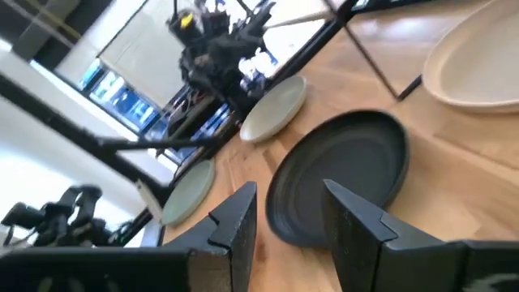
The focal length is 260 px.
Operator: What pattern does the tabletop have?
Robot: The tabletop has a light brown wood-grain look.
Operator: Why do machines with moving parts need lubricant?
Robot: Lubricant reduces friction and wear between the moving parts.
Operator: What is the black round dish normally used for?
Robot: Serving food
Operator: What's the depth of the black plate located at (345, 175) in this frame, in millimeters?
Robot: 327
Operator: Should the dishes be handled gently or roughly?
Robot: Gently
